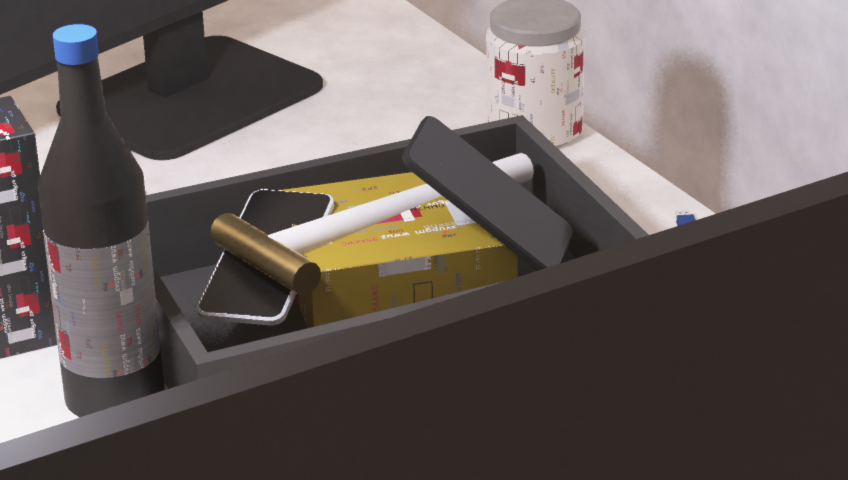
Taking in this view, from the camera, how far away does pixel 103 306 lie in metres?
1.57

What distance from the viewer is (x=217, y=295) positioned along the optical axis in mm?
1681

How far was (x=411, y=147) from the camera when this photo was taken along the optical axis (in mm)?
1681

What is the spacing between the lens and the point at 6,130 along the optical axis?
5.352ft

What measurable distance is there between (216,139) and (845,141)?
585mm

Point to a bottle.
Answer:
(97, 243)

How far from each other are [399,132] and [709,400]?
2.894 feet

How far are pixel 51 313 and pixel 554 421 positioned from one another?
67.7cm

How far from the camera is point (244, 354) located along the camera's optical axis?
1.57 meters

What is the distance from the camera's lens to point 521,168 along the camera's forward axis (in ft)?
5.97

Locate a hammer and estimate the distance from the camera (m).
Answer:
(314, 234), 1.696 m

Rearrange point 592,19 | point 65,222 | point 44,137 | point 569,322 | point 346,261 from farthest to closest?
point 592,19 > point 44,137 > point 346,261 > point 65,222 > point 569,322

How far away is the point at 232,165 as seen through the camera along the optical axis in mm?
1978

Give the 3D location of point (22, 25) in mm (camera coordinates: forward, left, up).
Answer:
(1908, 352, 188)

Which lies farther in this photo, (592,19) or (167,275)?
(592,19)

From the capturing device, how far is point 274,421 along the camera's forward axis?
1035 mm

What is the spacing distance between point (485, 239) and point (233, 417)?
0.70m

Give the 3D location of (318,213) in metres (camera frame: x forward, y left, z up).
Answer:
(1.739, 0.084, 0.021)

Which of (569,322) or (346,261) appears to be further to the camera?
(346,261)
